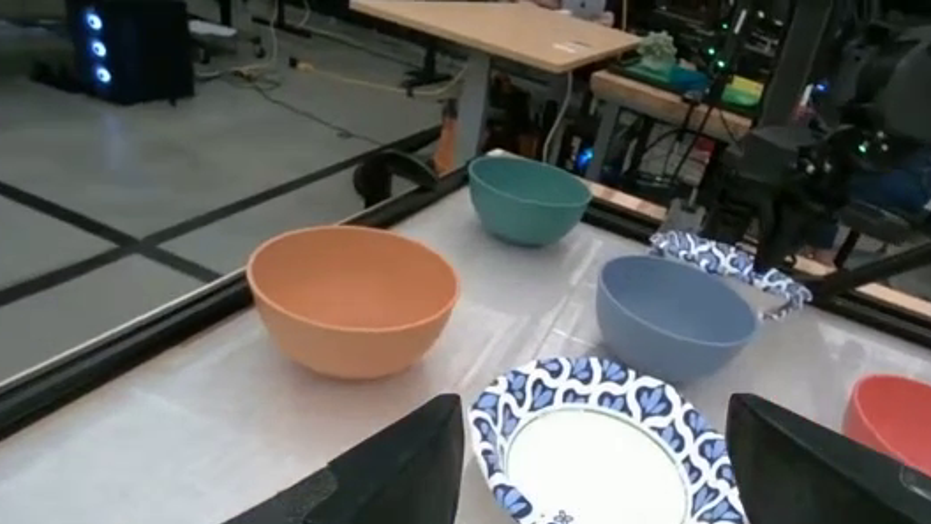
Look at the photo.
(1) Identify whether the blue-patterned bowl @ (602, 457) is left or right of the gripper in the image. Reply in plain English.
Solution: To grasp the blue-patterned bowl @ (602, 457), the jaws have to slide right.
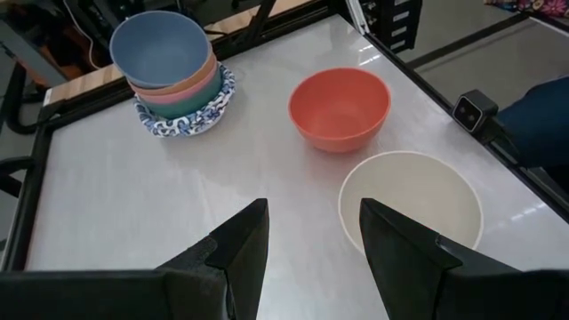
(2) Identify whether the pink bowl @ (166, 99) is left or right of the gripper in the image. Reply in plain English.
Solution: To grasp the pink bowl @ (166, 99), the jaws have to slide left.
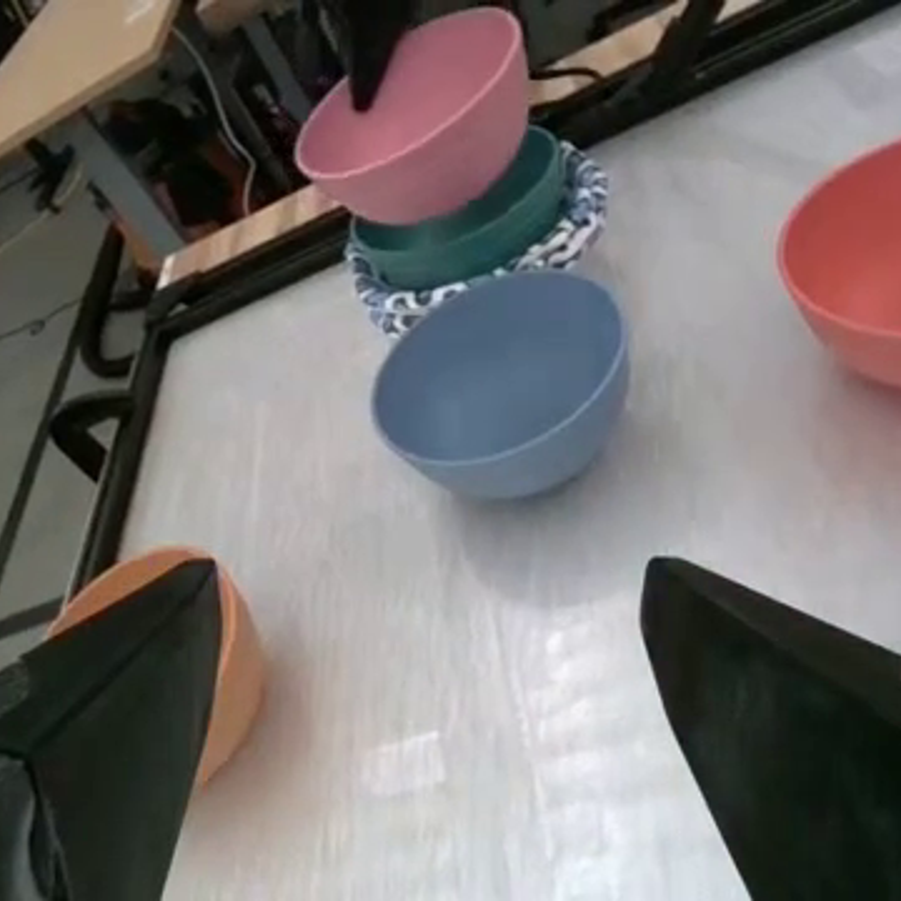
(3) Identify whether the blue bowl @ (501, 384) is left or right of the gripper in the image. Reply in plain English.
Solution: To grasp the blue bowl @ (501, 384), the jaws have to slide right.
